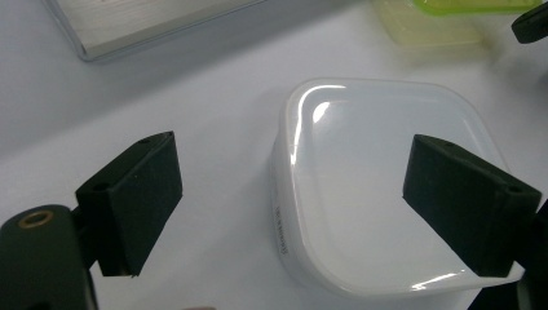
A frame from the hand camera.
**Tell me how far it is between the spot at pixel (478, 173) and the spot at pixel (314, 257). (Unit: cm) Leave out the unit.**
6.7

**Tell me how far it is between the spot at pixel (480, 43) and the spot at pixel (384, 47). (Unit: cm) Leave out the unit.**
12.7

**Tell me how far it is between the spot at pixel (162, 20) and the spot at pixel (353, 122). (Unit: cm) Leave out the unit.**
17.4

